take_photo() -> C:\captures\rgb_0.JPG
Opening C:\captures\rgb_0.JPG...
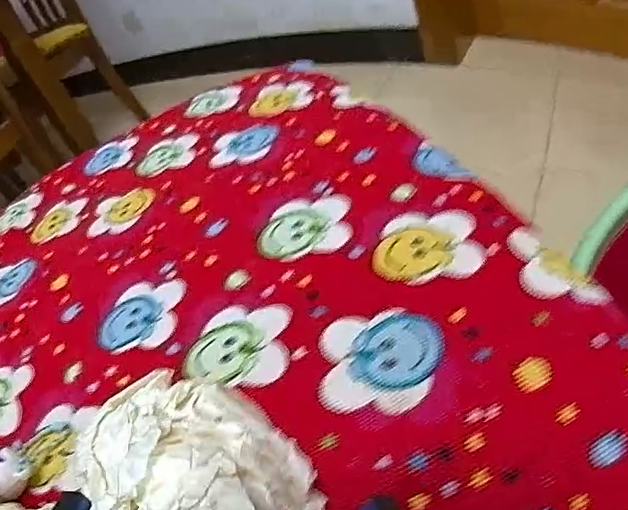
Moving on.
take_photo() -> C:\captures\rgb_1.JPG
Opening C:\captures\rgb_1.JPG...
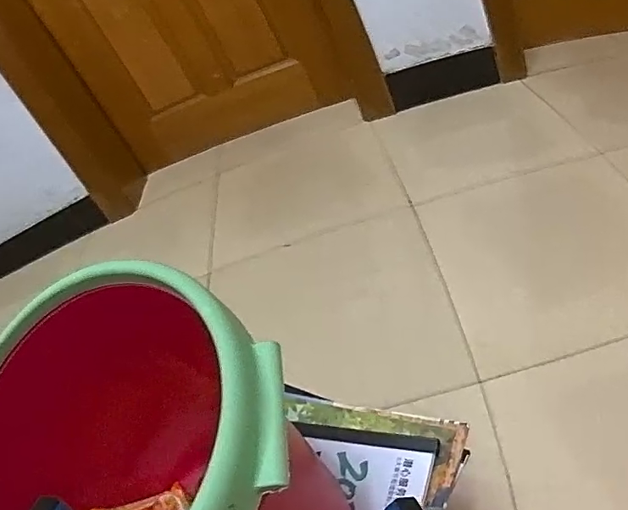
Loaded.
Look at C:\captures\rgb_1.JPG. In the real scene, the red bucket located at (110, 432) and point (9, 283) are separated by 63.6in, point to point.
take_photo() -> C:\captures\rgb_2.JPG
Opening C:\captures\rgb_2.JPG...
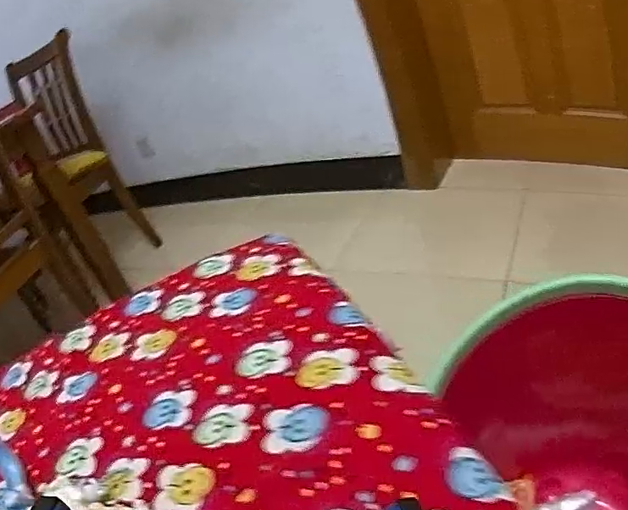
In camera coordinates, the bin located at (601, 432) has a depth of 16.3in.
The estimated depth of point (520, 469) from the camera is 17.9in.
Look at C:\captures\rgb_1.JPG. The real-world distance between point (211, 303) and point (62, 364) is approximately 6.2in.
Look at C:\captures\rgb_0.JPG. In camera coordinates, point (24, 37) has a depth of 45.8in.
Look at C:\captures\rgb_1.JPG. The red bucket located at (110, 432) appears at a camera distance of 14.7in.
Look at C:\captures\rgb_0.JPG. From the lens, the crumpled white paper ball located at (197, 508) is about 3.8in away.
